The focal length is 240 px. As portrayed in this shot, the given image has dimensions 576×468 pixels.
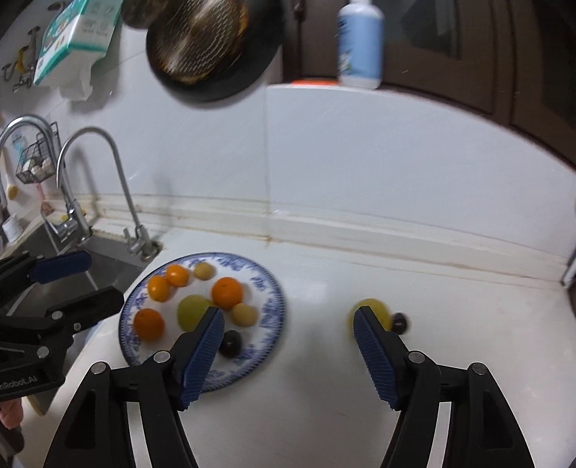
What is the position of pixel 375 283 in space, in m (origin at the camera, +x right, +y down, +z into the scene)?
(0.125, 0.069, 0.318)

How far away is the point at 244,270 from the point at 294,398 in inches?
7.32

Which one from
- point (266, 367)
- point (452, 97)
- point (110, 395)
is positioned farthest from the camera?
point (452, 97)

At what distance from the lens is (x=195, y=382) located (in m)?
0.07

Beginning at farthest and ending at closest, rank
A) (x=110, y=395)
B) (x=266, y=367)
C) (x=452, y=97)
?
(x=452, y=97), (x=266, y=367), (x=110, y=395)

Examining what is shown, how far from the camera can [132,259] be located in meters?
0.39

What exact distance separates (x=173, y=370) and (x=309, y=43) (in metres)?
0.41

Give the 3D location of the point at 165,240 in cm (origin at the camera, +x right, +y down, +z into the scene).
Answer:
(-23.2, 1.0, 40.7)

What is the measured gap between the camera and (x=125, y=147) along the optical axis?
0.38 meters

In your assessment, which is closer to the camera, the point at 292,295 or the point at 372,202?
the point at 292,295

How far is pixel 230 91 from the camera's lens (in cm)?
27.9

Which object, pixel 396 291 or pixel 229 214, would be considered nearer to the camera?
pixel 396 291

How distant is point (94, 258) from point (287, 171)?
1.465 ft

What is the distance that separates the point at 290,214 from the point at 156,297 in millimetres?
239

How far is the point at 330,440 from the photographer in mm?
150

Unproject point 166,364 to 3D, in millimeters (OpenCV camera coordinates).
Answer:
(-43, 45, 66)

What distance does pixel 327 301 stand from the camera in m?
0.29

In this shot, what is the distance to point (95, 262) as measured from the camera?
0.38 meters

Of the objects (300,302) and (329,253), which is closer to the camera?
(300,302)

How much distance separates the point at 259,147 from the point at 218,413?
34.0cm

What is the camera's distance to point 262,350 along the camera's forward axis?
0.22 m

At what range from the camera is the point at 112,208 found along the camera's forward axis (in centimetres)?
47.9

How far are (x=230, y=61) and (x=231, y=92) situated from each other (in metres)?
0.05
